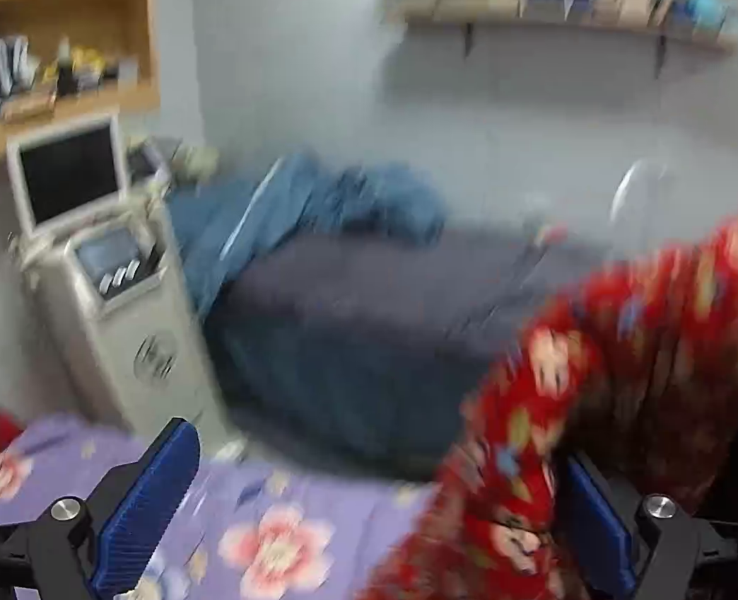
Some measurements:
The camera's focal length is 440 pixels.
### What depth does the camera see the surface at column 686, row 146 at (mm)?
1087 millimetres

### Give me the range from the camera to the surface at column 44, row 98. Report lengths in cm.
93.2 centimetres

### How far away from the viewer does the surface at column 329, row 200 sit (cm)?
164.8 centimetres

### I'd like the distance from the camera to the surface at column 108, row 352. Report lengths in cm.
109.5 centimetres

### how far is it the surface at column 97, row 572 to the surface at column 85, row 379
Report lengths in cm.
141.0 centimetres

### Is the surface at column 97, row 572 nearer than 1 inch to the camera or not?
No

